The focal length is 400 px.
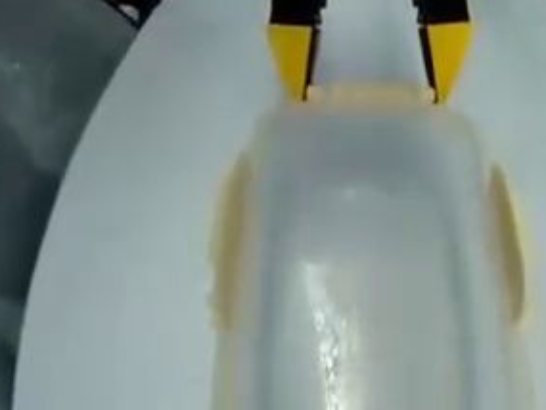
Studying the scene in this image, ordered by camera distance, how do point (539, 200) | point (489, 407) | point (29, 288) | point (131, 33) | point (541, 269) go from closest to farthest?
point (489, 407), point (541, 269), point (539, 200), point (29, 288), point (131, 33)

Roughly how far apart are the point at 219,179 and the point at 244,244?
0.072 m

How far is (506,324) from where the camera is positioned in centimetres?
17.4

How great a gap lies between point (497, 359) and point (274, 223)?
0.135 m

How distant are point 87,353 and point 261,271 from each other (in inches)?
4.77

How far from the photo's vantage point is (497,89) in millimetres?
299

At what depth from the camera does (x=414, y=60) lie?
12.84 inches

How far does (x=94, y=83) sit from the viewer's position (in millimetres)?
409

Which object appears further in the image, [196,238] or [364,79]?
[364,79]

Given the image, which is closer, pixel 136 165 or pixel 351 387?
pixel 351 387

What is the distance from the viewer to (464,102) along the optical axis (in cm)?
29.0

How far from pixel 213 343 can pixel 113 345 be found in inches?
2.53

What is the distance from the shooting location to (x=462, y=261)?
18.9cm

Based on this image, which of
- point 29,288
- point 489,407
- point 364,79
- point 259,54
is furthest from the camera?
point 259,54

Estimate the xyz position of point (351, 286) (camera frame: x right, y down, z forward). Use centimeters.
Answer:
(3.7, 3.9, 18.9)

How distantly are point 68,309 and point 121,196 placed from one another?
3.40 inches

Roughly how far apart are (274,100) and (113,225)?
149 mm

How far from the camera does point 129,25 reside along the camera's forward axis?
447 mm

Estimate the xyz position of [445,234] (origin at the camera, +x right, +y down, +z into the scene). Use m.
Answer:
(0.090, 0.014, 0.200)

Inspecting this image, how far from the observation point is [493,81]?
12.03 inches

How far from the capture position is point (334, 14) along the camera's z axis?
39.1 centimetres

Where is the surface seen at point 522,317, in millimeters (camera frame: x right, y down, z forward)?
(134, 57, 184)

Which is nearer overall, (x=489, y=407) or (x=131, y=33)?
(x=489, y=407)
